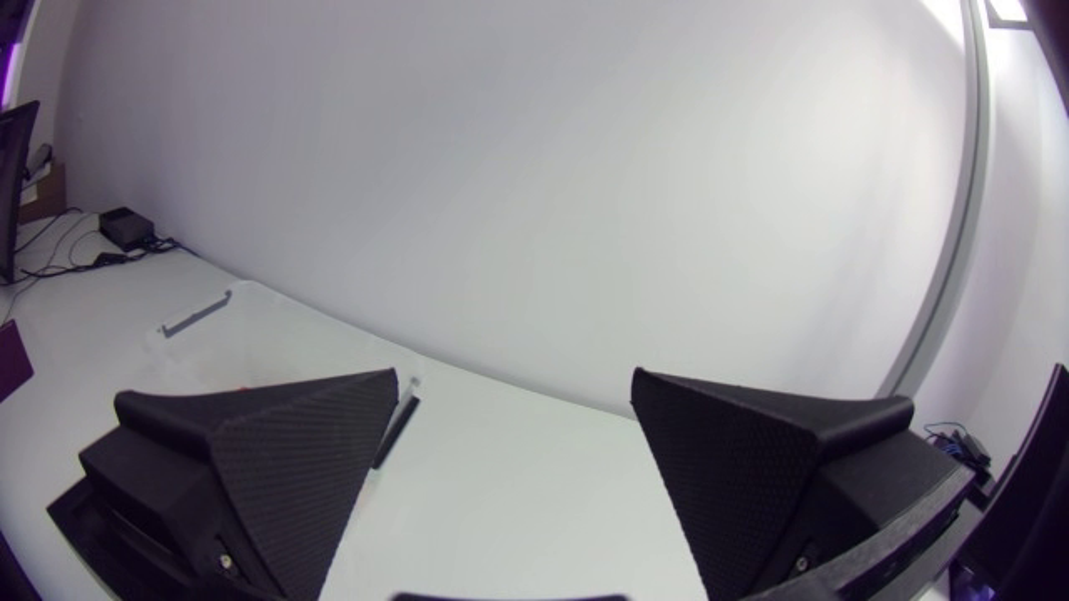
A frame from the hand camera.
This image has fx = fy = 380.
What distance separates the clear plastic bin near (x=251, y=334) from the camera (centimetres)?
The camera is 41.1 cm from the clear plastic bin near (x=251, y=334).
